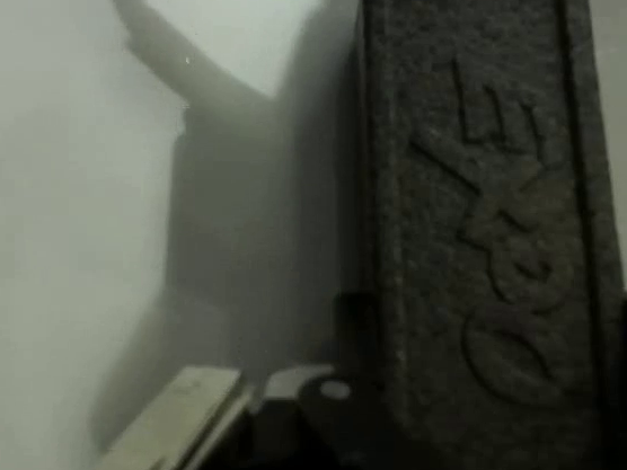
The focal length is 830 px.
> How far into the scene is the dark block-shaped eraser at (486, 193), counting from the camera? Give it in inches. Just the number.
6.2
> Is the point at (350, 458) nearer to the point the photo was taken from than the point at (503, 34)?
Yes.
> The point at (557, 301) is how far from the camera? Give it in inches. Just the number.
6.0
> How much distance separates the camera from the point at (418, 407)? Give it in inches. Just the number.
5.7
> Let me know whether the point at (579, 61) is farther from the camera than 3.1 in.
Yes.
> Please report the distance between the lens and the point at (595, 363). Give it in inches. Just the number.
5.9
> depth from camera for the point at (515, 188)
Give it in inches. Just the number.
6.2
